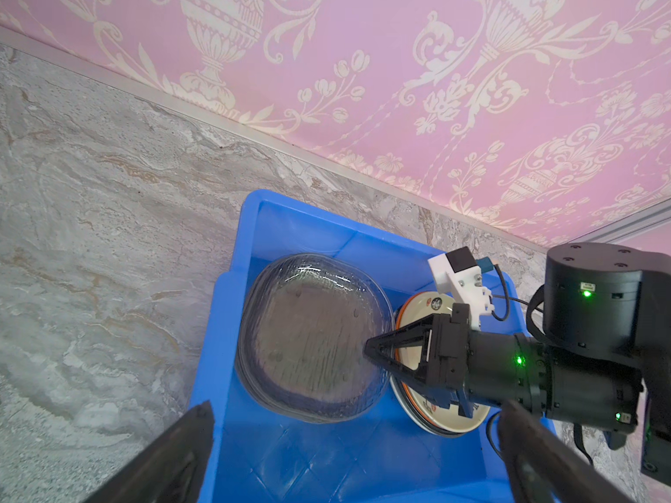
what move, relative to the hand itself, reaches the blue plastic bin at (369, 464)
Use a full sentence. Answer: Relative to the jaws and in their own frame, the blue plastic bin is 1 cm right, 23 cm down and 11 cm forward.
